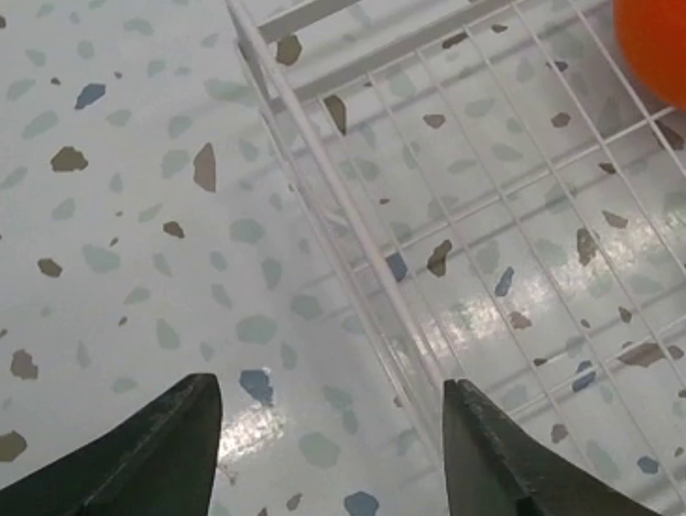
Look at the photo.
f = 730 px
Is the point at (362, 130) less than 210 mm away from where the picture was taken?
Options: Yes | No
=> No
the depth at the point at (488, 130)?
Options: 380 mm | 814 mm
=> 380 mm
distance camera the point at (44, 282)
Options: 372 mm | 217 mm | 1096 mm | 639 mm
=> 372 mm
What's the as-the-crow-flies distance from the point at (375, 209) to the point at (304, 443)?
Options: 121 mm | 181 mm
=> 121 mm
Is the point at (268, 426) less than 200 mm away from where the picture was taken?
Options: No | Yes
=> No
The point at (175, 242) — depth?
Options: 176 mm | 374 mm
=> 374 mm
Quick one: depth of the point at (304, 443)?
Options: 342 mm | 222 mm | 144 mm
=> 342 mm
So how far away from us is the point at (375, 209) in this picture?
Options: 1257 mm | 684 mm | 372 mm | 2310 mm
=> 372 mm
